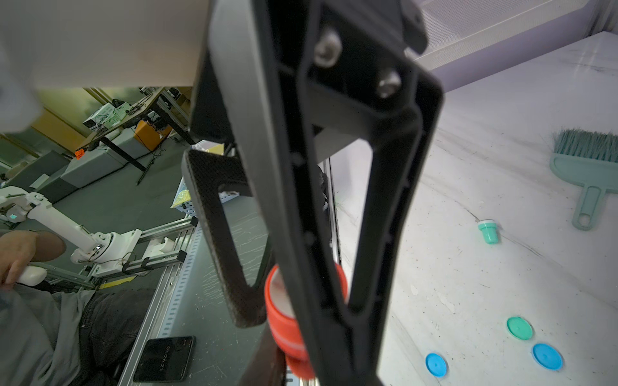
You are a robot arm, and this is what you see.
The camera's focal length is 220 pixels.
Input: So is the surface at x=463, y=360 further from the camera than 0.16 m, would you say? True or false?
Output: True
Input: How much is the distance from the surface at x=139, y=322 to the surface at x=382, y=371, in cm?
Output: Around 81.3 cm, point to point.
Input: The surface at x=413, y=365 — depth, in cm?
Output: The camera is 33.2 cm from the surface at x=413, y=365.
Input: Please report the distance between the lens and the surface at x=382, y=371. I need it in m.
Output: Roughly 0.344 m from the viewpoint.
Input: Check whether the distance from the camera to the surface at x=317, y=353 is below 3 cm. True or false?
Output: False
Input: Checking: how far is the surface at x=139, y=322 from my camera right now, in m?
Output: About 0.742 m.
